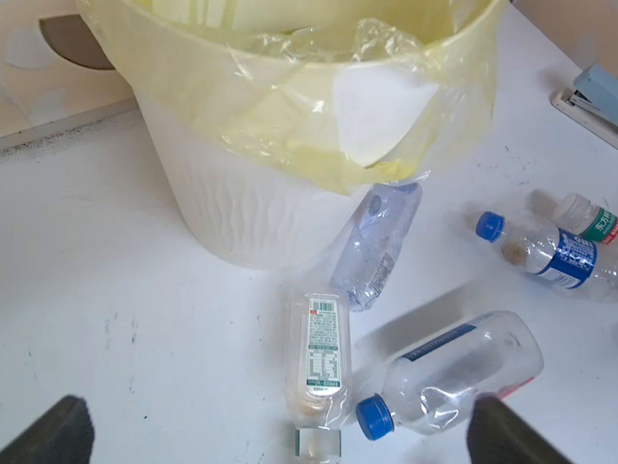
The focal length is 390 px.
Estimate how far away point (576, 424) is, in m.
0.39
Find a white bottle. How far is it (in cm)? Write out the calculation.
Position in the image: (319, 345)
Edges: (286, 396), (349, 395)
Size in pixels = √((349 - 286)² + (396 - 395)²) = 63 px
Physical size ≈ 5.5 cm
Depth = focal length × physical size / size in pixels = 390 × 5.5 / 63 = 34.0 cm
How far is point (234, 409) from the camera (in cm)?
36.8
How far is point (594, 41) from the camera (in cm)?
67.5
